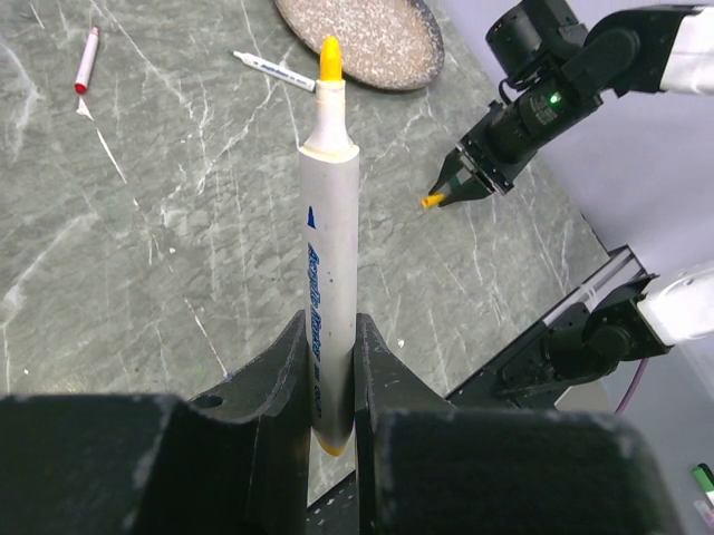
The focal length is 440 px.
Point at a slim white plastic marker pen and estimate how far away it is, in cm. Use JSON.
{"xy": [328, 153], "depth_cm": 8.4}
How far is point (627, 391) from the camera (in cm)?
58.5
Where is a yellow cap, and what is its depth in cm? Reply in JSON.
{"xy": [330, 58], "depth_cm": 7.7}
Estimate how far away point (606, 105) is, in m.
0.658
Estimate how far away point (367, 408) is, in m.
0.073
